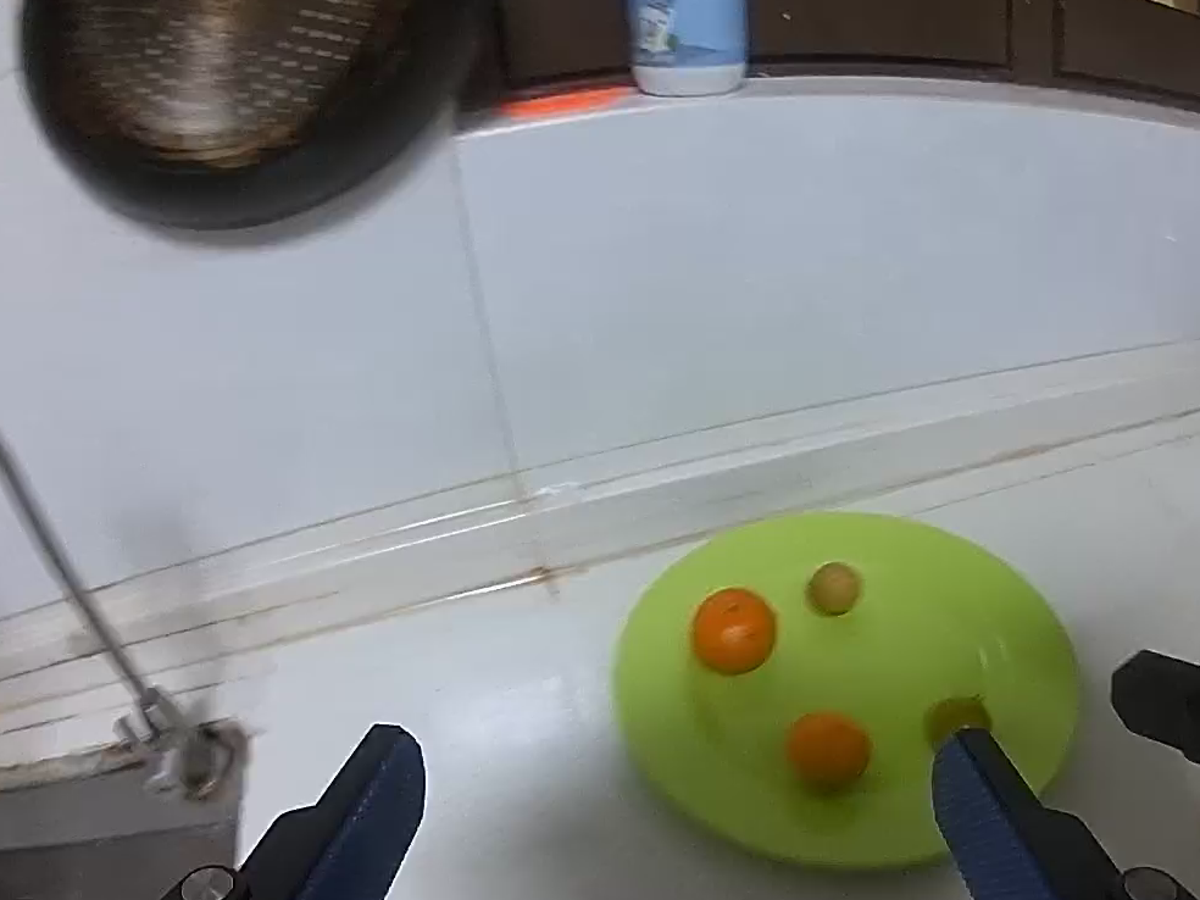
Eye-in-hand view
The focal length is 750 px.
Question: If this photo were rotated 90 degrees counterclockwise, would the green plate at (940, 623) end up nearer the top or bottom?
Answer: top

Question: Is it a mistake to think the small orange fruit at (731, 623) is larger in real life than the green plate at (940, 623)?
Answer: yes

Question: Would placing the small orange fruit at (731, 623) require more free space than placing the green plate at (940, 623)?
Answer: no

